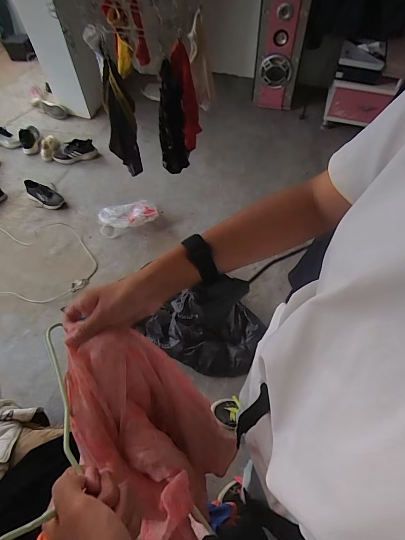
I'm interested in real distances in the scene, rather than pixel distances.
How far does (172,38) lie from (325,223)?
0.857 m

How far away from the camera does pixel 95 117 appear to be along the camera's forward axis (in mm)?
2352

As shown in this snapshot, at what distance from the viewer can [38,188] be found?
179.8 cm

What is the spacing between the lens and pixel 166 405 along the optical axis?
0.442 meters

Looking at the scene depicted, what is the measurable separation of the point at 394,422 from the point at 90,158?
215.7 centimetres

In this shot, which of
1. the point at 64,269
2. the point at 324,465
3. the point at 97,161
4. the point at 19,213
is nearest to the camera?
the point at 324,465

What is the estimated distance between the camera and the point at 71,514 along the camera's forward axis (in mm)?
230

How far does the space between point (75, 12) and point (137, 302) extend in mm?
966

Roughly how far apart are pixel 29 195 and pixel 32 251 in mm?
364

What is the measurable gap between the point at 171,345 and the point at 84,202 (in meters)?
1.044

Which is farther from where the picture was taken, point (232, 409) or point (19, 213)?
point (19, 213)

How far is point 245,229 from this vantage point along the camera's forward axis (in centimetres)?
37.4

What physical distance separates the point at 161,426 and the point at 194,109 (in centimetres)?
93.4

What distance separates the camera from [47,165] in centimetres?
199.0

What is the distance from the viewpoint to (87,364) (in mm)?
361

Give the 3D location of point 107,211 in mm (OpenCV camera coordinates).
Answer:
(-505, -311, 1690)

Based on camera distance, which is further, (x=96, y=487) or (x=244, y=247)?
(x=244, y=247)

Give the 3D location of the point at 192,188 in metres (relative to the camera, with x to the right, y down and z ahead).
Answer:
(-0.061, -0.491, 1.917)

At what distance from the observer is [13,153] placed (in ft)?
6.589

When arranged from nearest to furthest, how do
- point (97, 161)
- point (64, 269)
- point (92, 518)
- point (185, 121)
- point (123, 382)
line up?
point (92, 518)
point (123, 382)
point (185, 121)
point (64, 269)
point (97, 161)

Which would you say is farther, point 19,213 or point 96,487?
point 19,213

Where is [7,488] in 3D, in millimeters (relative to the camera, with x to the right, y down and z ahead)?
(-470, 527, 762)

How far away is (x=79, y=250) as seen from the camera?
168.5 centimetres
